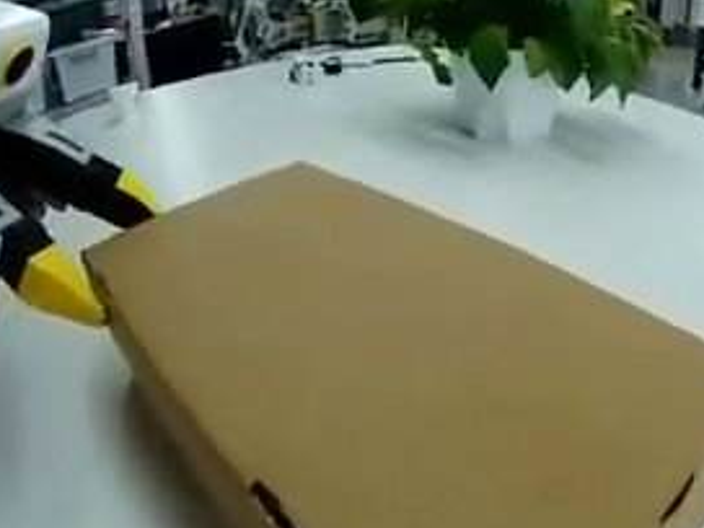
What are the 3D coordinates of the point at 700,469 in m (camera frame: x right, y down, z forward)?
(0.091, 0.051, 0.115)

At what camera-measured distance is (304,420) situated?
0.147m

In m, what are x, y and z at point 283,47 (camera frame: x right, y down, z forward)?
(-0.807, -2.376, 5.636)

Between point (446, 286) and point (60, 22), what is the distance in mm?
3874

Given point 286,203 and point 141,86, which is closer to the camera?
point 286,203

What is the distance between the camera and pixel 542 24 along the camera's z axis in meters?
0.573

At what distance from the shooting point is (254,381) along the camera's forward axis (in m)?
0.166

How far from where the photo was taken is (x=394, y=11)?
0.667 meters

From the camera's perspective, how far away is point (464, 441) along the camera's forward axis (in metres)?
0.133

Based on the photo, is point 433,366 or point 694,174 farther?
point 694,174

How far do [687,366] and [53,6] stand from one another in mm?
3159

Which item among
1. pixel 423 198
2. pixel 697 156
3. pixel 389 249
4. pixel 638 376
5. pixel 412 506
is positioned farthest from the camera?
pixel 697 156

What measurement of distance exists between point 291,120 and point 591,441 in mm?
831

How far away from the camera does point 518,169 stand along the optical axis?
60.2 centimetres

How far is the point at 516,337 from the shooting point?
167 millimetres

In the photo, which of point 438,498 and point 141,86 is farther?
point 141,86

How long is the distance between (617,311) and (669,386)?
40mm

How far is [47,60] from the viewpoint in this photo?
197.6 cm

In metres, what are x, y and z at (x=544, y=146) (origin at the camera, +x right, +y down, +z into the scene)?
(0.247, -0.164, 0.686)

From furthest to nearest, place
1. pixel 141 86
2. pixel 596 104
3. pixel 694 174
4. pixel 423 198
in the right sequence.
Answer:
1. pixel 141 86
2. pixel 596 104
3. pixel 694 174
4. pixel 423 198

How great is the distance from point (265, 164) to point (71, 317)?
475mm

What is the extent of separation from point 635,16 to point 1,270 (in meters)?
0.715

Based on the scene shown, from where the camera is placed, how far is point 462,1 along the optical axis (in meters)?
0.593
